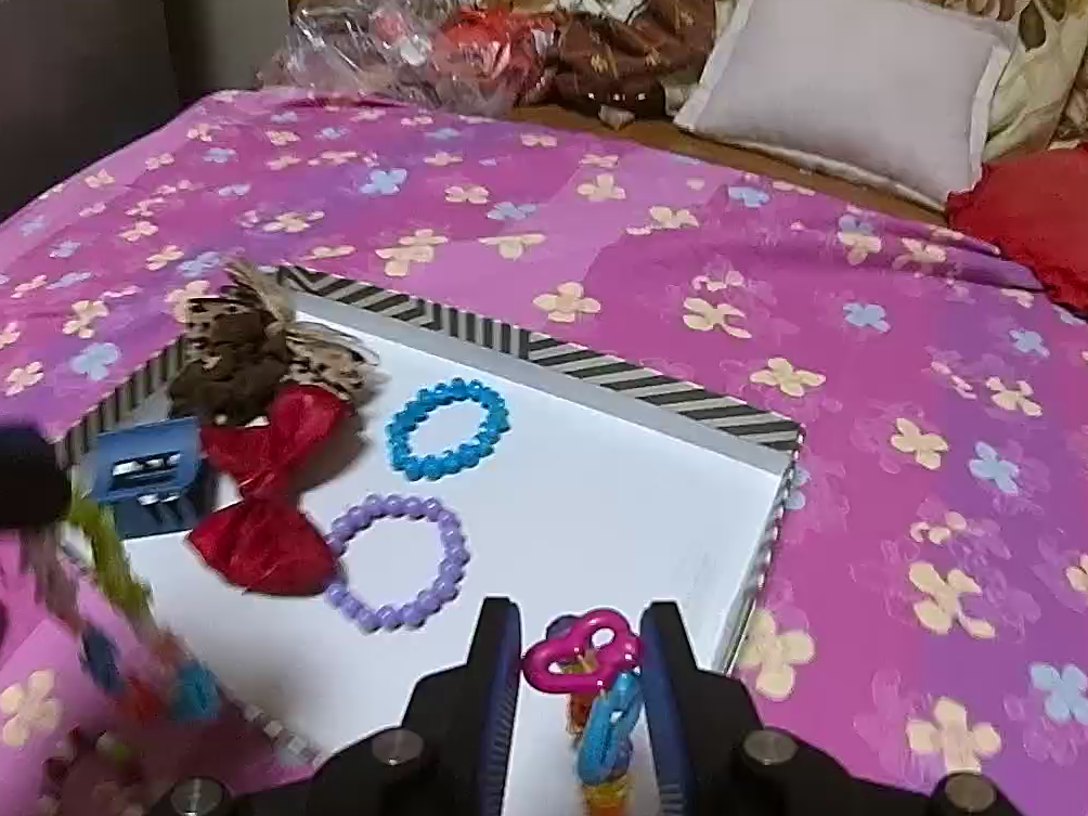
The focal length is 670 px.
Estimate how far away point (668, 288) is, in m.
0.45
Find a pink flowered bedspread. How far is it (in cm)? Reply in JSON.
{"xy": [1054, 570], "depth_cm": 28.4}
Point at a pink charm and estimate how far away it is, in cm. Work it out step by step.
Location: (567, 663)
Opposite edges: (563, 629), (601, 689)
Span in pixels = sqrt((601 - 563)^2 + (689 - 629)^2) = 71 px
True span ≈ 1.4 cm
Depth = focal length * true span / span in pixels = 670 * 1.4 / 71 = 13.2 cm
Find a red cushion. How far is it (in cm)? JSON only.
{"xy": [1085, 218], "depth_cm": 51.6}
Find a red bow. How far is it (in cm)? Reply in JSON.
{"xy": [260, 541], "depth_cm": 26.5}
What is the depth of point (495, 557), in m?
0.28
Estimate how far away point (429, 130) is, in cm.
69.4
